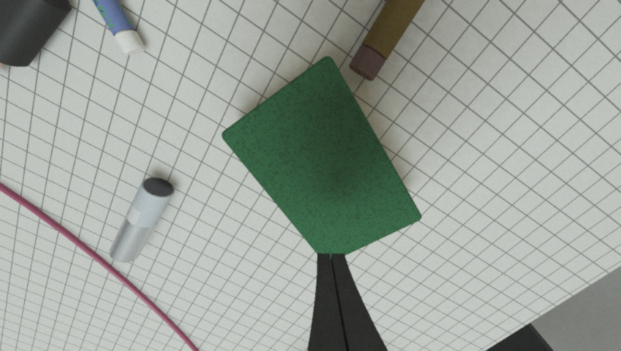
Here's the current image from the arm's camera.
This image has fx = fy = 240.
> Where along the depth axis is the battery near column 141, row 219, counting from the camera, in inches? No need to be exact.
6 inches
> Where along the depth axis is the sponge near column 323, row 163, counting from the camera, in inches? No need to be exact.
5 inches
> Where along the depth axis is the spot at pixel column 588, row 232, counting from the camera, in inches? No need to be exact.
6 inches
